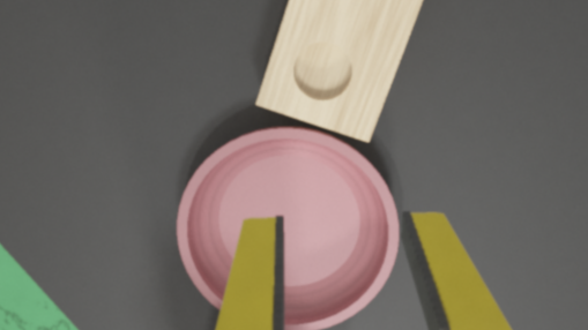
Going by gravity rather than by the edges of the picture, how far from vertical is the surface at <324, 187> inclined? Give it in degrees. 90°
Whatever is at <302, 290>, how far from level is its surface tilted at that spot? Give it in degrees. 24°
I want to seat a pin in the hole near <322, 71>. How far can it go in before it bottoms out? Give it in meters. 0.006m
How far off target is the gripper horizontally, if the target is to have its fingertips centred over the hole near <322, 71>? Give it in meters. 0.012m
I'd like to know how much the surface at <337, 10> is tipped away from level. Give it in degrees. 0°
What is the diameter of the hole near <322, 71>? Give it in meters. 0.024m
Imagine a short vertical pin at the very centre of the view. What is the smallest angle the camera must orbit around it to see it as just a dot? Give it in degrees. 18°
